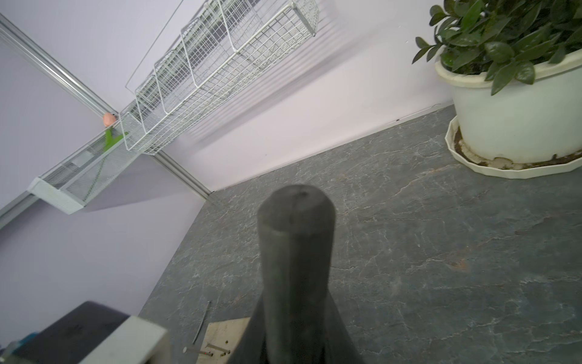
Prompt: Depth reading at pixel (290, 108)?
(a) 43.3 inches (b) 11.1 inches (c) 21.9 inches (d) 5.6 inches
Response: (c)

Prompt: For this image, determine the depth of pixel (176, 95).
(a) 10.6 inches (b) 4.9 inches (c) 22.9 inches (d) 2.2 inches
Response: (c)

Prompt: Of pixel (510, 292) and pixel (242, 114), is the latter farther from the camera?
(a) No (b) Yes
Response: (b)

